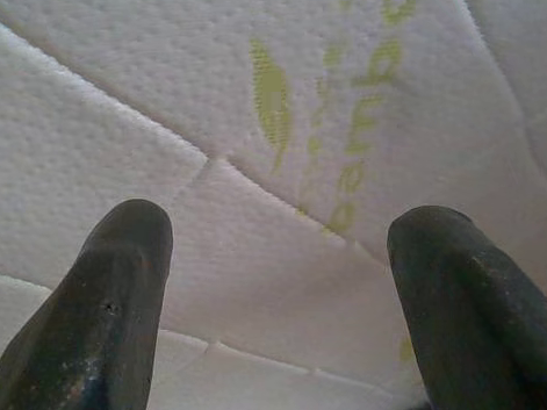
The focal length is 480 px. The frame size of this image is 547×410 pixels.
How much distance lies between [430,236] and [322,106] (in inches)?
3.65

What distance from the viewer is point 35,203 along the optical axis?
162mm

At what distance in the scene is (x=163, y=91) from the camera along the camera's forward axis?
5.72 inches

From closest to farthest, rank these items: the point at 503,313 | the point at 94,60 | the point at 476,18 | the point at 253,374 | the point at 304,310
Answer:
the point at 503,313 < the point at 94,60 < the point at 476,18 < the point at 304,310 < the point at 253,374

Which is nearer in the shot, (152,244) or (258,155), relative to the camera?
(152,244)

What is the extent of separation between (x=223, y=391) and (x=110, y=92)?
0.258 m

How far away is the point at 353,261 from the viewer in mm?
258

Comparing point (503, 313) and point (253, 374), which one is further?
point (253, 374)

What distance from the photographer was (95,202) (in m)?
0.170

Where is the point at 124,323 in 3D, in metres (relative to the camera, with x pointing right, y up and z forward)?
(-0.020, -0.016, 0.064)

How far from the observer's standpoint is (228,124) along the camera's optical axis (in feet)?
0.534

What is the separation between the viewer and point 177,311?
242mm

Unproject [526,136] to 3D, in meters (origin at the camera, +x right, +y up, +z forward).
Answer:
(0.116, 0.031, 0.222)

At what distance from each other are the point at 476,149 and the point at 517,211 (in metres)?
0.080

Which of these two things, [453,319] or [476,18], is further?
[476,18]

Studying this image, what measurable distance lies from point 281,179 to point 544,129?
0.414 ft

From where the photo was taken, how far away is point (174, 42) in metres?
0.135

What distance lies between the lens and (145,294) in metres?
0.073

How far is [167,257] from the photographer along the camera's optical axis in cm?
9.5

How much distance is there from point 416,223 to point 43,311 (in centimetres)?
6.8

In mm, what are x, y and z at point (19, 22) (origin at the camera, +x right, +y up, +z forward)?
(-66, 47, 118)

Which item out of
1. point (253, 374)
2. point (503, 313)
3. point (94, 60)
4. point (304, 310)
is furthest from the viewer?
point (253, 374)

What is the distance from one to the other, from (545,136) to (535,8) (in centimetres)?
7.6
